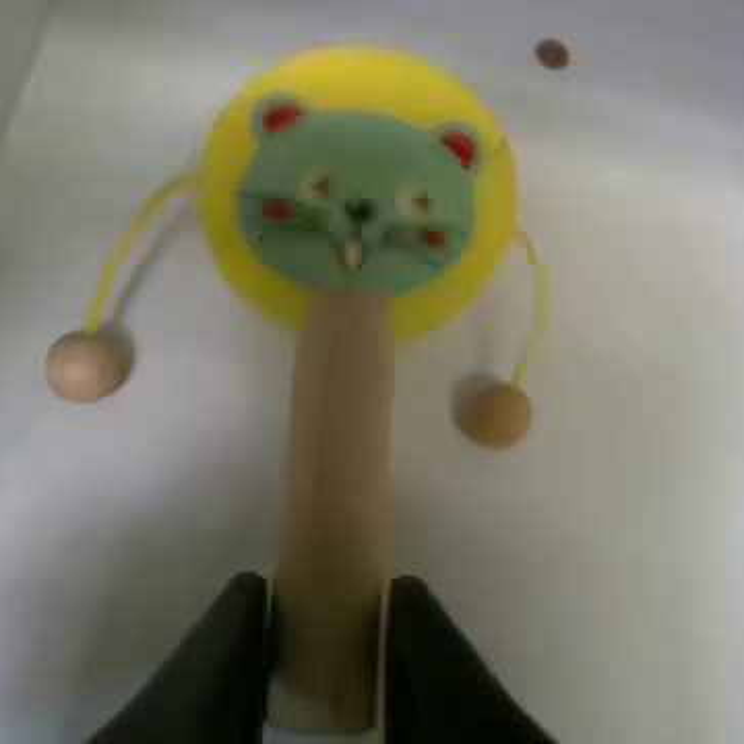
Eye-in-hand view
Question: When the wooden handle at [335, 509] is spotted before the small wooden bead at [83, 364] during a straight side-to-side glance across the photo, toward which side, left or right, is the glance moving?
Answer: left

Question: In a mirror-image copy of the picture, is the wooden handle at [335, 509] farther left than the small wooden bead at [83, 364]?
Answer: yes

